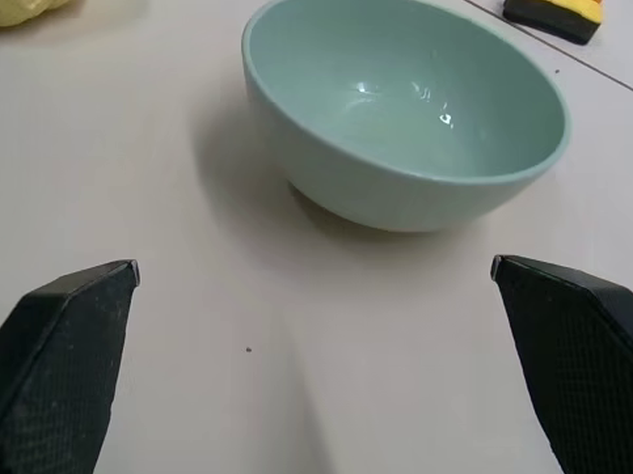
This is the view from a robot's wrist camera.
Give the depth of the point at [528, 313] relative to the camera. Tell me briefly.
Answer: Maybe 9.3 centimetres.
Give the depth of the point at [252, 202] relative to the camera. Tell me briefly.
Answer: Maybe 22.1 centimetres.
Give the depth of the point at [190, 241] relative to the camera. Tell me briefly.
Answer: Maybe 20.2 centimetres.
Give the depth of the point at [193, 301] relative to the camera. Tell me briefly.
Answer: Maybe 18.4 centimetres.
